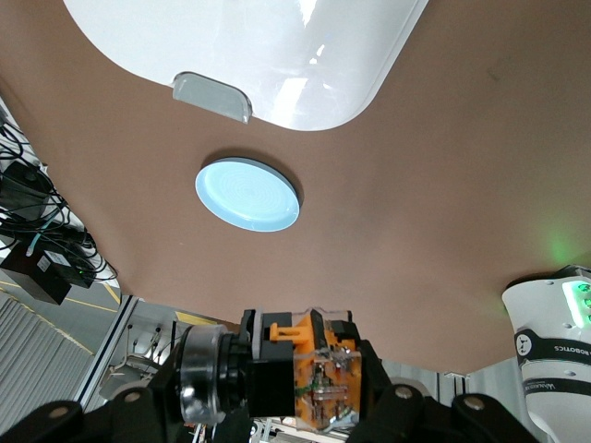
What's the difference between how far the blue plate located at (248,194) is and how far the surface at (188,88) is from the camera in millimetres? Format: JSON
Answer:
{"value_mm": 346}
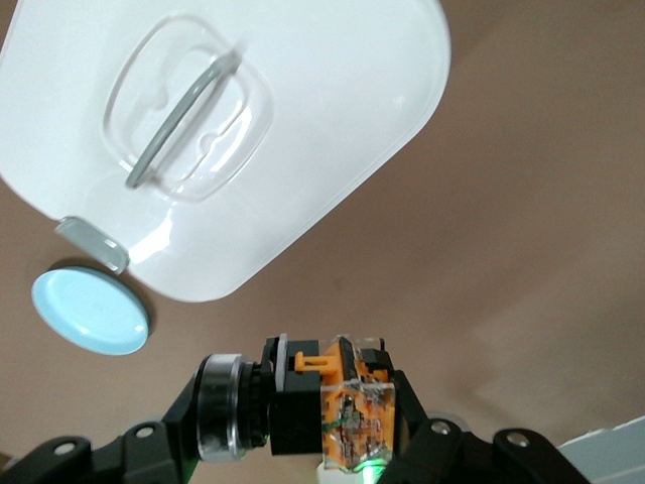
What's the difference between how far the box located at (252,121) is and how far the orange switch located at (325,407) is from the camera in millimetres? Format: JSON
Answer:
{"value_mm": 154}
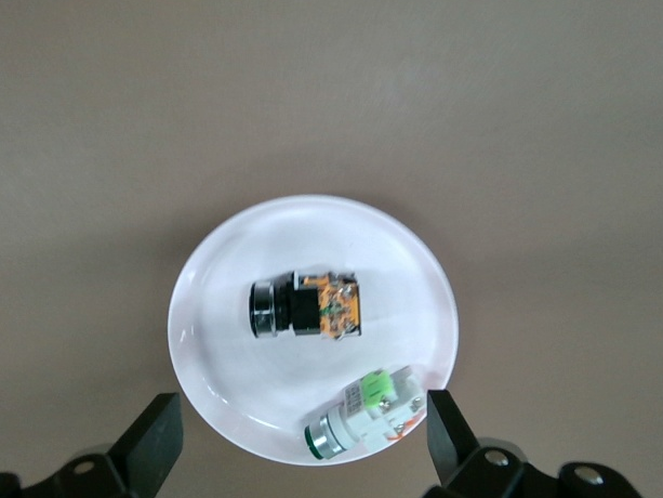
What's the difference between how far the surface at (108,437) is and how far the switch located at (305,308) is from the camera in millimetres? Format: JSON
Answer:
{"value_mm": 56}
